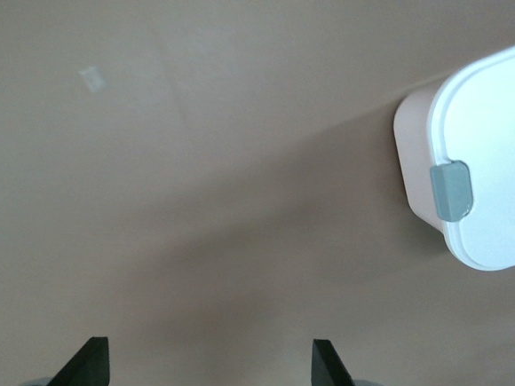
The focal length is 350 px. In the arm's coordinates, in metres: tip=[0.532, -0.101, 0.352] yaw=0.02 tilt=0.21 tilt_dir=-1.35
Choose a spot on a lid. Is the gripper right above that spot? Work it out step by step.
Lid: pixel (472, 111)
Spot straight below the gripper: (215, 189)
Gap right in the image ≈ 0.262 m
Gap up in the image ≈ 0.105 m
Image right, in the arm's axes = (cos(yaw), sin(yaw)) = (cos(0.02), sin(0.02)) = (1.000, 0.020)
Image up, in the arm's axes = (-sin(yaw), cos(yaw)) = (-0.020, 1.000)
Move = gap right · image right + gap up · image up = 0.262 · (1.000, 0.020) + 0.105 · (-0.020, 1.000) = (0.260, 0.110) m
New position = tip + move = (0.532, -0.101) + (0.260, 0.110) = (0.792, 0.009) m
Length of the move = √(0.260² + 0.110²) = 0.282 m
Lined up (within 0.02 m)? 0.282 ≥ 0.02, so no
